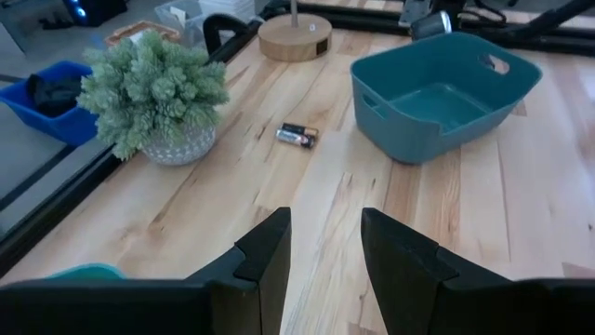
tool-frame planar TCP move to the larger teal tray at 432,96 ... Right: 186 mm, up: 7 mm
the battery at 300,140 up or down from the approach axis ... Down
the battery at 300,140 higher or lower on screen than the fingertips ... Higher
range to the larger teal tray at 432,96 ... 446 mm
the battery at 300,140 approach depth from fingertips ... 277 mm
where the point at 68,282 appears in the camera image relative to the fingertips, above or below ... Below
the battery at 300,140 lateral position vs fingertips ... Left: 11 mm
